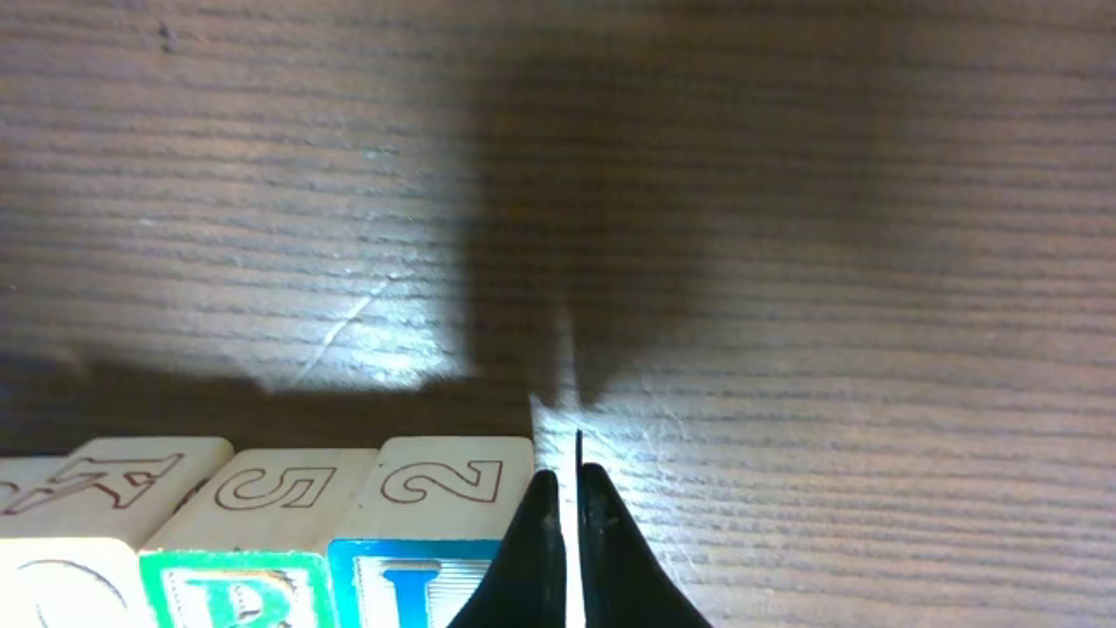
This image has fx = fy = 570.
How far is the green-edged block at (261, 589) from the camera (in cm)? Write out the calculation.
Real span ~ 2.9 cm
Edges: (147, 589), (328, 589)
Apparent span = 328 - 147 = 181 px
Distance = focal length * real span / apparent span = 570 * 2.9 / 181 = 9.1 cm
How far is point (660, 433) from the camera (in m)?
0.112
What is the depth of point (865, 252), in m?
0.100
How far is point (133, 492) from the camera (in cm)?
9.7
